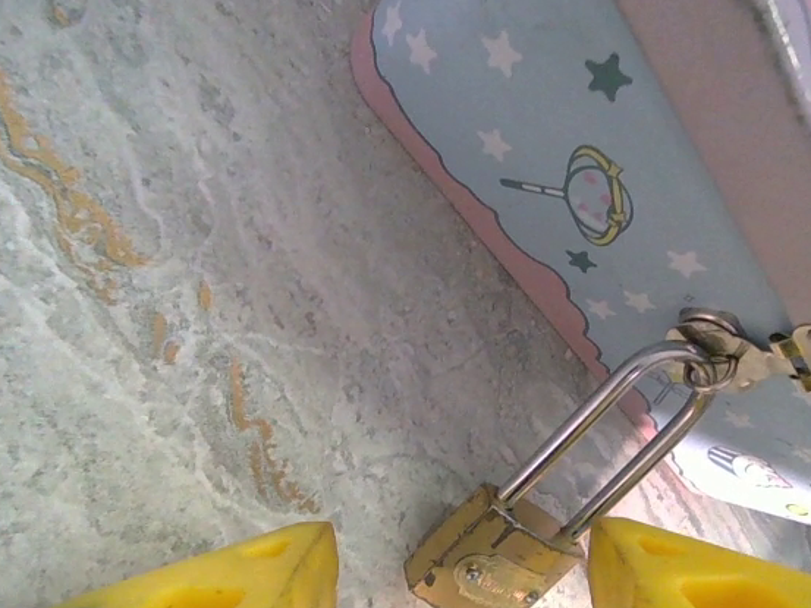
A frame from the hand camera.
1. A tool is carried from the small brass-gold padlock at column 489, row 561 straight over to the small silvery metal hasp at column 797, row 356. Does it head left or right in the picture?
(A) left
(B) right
(B)
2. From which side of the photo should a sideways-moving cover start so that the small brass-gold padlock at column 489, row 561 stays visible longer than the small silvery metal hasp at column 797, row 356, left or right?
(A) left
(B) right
(B)
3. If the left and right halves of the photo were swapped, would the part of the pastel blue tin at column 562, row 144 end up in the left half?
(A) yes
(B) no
(A)
